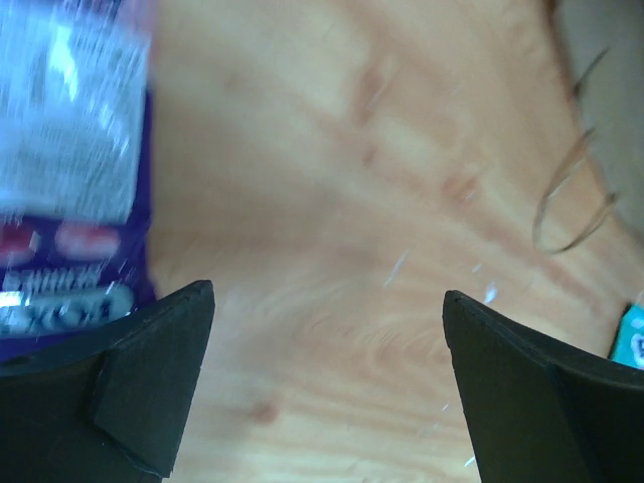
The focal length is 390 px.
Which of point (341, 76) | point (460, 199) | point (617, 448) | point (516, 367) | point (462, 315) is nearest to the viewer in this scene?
point (617, 448)

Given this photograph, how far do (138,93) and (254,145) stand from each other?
0.052m

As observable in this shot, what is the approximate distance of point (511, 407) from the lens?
92 mm

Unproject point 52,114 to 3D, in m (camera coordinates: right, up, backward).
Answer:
(-0.083, 0.039, -0.117)

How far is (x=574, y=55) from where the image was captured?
263 millimetres

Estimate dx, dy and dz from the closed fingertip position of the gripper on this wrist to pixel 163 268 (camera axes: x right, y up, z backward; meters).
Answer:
(-0.067, 0.009, -0.013)

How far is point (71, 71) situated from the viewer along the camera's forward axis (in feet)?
0.381

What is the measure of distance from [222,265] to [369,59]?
0.393ft

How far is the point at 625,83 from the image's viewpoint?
294 millimetres

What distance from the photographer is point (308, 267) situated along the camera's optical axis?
0.647 feet

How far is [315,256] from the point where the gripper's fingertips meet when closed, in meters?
0.051

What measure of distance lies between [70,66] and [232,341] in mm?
125

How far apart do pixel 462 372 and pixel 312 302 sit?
0.093m

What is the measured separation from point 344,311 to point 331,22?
14.2cm

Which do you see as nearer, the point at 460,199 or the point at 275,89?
the point at 275,89

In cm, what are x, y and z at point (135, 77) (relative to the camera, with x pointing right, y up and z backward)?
(-6.3, 5.4, -12.6)

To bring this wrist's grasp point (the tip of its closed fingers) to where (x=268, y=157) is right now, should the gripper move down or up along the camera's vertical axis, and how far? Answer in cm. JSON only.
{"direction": "up", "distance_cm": 5.7}

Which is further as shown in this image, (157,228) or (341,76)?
(341,76)

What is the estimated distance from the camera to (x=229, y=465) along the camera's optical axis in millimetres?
199

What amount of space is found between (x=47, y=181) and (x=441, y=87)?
0.188 m

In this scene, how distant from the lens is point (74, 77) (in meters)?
0.117

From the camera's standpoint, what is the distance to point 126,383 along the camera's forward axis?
8.7cm

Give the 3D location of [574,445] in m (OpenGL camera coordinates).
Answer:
(0.043, -0.035, -0.068)

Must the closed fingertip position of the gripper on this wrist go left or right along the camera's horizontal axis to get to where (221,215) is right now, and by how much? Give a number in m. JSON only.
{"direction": "left", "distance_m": 0.045}

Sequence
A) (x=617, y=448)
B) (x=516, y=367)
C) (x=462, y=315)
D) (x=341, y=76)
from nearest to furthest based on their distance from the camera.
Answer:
1. (x=617, y=448)
2. (x=516, y=367)
3. (x=462, y=315)
4. (x=341, y=76)

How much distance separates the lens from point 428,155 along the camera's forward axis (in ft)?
0.723

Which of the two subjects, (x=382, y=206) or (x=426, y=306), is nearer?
(x=382, y=206)
